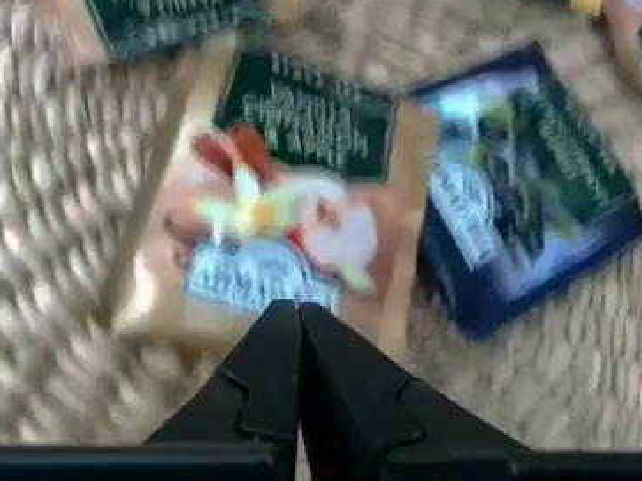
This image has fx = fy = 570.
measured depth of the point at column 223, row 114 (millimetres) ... 131
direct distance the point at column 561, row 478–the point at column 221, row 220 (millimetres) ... 96
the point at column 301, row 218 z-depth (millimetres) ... 130
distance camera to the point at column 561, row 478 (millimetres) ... 37
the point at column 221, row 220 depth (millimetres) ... 123
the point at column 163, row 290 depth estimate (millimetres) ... 115
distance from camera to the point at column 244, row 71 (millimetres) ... 137
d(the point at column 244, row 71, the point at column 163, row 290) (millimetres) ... 58
